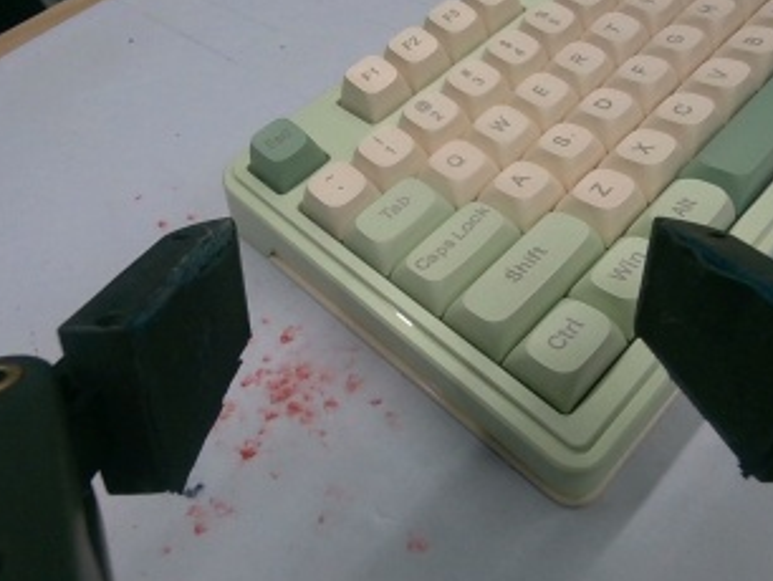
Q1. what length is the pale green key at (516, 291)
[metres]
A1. 0.04 m

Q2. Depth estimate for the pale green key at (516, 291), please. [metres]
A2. 0.13 m

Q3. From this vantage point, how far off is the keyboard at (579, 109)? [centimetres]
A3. 16 cm

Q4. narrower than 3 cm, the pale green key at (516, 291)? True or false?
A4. True

